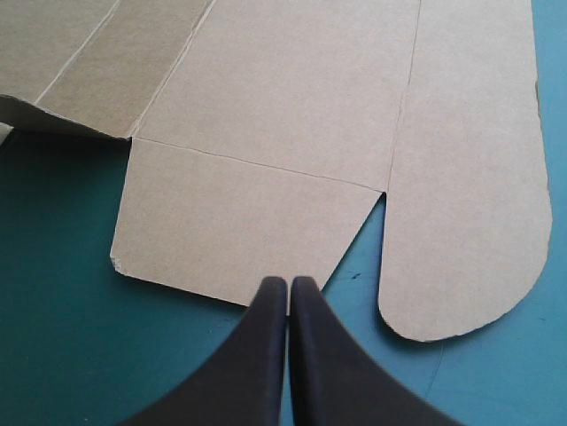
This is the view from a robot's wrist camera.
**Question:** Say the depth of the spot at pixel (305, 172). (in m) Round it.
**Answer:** Somewhere near 0.29 meters.

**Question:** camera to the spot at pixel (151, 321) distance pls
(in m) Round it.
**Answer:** 0.24 meters from the camera.

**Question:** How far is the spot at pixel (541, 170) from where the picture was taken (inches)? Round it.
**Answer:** About 11 inches from the camera.

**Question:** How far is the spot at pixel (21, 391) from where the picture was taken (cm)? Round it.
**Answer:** Its depth is about 23 centimeters.

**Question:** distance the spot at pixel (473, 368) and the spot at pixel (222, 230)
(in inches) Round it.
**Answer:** About 6 inches.

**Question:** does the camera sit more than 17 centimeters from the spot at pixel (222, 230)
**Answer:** Yep.

